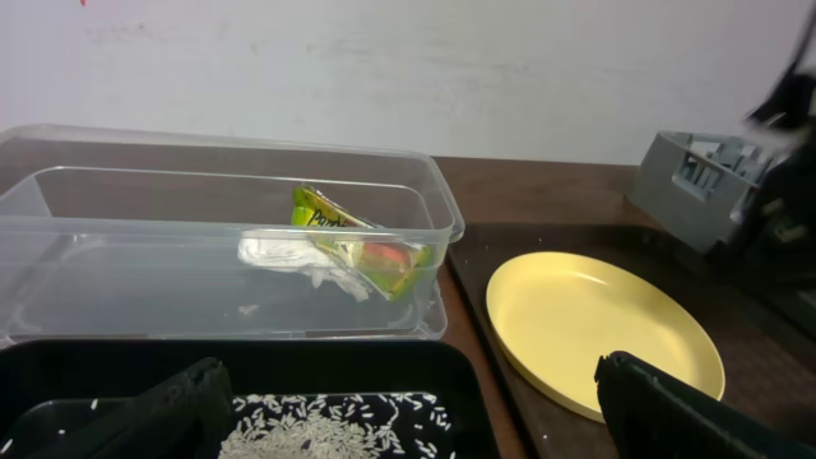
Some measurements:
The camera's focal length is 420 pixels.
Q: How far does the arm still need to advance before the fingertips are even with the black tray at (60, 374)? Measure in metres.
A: The black tray at (60, 374) is 0.102 metres ahead.
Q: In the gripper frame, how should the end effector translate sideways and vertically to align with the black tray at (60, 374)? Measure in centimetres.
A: Shift 19.9 centimetres to the left and 10.4 centimetres down.
